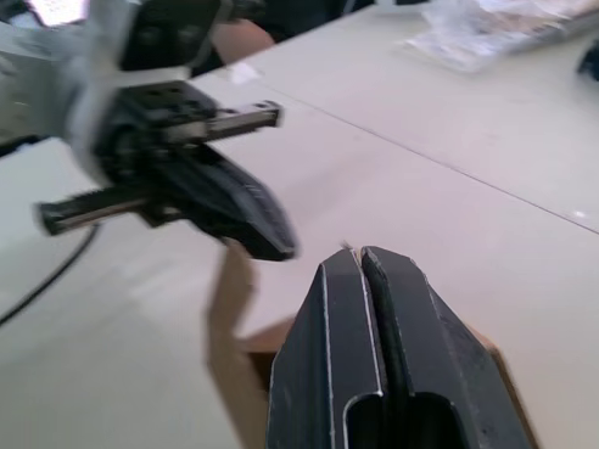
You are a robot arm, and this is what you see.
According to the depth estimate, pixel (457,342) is 6.6 cm from the camera.
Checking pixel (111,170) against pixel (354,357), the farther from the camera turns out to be pixel (111,170).
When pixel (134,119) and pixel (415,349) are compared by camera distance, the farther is pixel (134,119).
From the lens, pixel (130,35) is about 18.0 cm away.
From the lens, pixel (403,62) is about 54.1 cm away.
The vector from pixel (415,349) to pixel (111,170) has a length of 18.8 cm.
